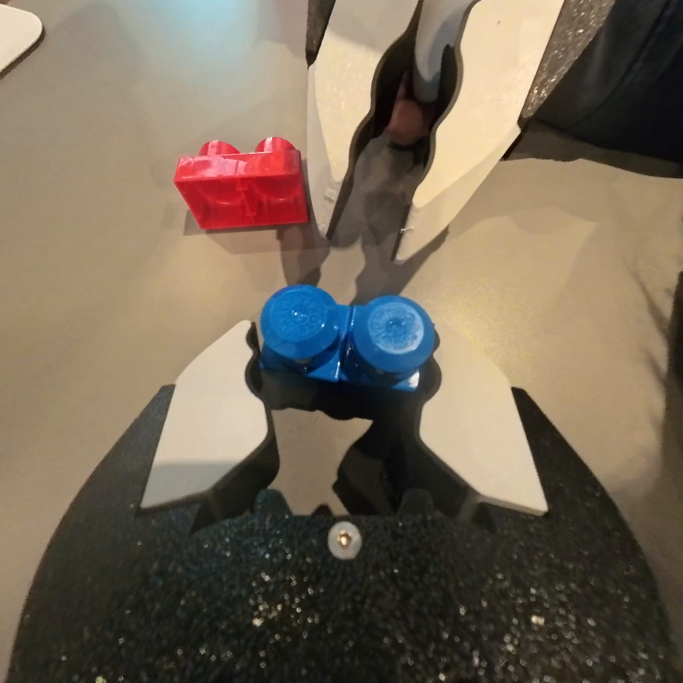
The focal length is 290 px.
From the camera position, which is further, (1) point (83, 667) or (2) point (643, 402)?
(2) point (643, 402)

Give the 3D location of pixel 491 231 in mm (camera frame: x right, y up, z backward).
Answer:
(89, 65, -170)

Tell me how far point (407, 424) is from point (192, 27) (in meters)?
0.345

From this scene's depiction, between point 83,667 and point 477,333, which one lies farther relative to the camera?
point 477,333

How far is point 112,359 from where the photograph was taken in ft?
0.486

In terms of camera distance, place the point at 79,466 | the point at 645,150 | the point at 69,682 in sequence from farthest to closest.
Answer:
the point at 645,150, the point at 79,466, the point at 69,682

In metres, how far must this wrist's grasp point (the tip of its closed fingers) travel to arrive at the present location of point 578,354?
0.122

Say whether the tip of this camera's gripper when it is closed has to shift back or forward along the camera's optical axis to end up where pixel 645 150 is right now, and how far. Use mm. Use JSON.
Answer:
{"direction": "forward", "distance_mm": 38}

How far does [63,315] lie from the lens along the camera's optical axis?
156 millimetres

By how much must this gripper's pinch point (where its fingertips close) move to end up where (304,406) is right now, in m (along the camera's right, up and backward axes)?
(-0.019, -0.041, 0.003)

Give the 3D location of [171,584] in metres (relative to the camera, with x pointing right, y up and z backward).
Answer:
(-0.026, -0.038, -0.044)

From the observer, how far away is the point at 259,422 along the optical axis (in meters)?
0.076

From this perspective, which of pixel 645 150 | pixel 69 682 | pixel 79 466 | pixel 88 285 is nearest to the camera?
pixel 69 682

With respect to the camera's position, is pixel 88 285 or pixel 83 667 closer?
pixel 83 667

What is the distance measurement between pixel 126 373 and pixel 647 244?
0.973ft

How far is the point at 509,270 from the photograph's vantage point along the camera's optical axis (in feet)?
0.532

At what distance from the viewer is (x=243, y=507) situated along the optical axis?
0.070 meters

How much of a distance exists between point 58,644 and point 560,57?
7.05 inches

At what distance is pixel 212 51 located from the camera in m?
0.223

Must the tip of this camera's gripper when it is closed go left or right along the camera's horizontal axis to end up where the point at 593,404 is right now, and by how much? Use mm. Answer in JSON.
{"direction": "right", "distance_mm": 121}

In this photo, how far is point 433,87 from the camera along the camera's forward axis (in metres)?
0.134

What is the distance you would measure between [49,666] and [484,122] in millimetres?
156

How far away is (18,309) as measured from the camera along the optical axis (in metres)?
0.157

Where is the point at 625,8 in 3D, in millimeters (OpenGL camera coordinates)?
(137, 161, -139)

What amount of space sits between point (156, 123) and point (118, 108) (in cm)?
3.3

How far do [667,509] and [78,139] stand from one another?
0.391 metres

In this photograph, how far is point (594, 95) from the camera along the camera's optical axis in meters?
0.163
